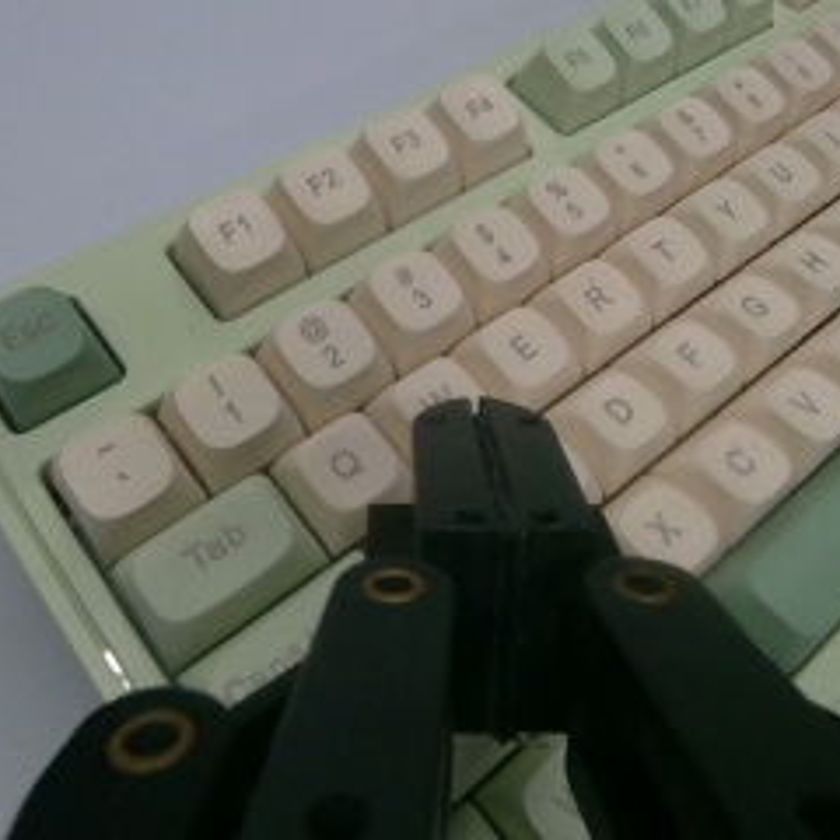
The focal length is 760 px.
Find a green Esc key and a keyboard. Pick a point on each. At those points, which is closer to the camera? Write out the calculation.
Green Esc key: at (43, 358), depth ~ 11.7 cm
Keyboard: at (736, 232), depth ~ 14.9 cm
Comparison: 11.7 < 14.9
Answer: green Esc key
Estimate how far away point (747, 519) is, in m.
0.12
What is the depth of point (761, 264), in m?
0.15
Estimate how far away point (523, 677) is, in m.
0.07
